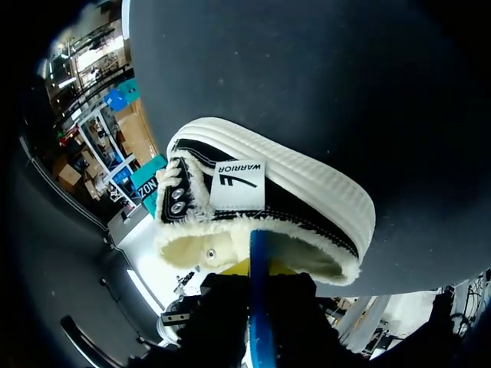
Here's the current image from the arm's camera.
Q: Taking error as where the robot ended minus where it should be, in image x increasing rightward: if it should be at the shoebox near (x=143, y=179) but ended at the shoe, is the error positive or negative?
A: positive
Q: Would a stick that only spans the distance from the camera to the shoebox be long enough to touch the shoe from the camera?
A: yes
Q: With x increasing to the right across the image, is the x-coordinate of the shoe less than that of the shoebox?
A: no
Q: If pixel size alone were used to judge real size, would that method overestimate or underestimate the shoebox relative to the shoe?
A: underestimate
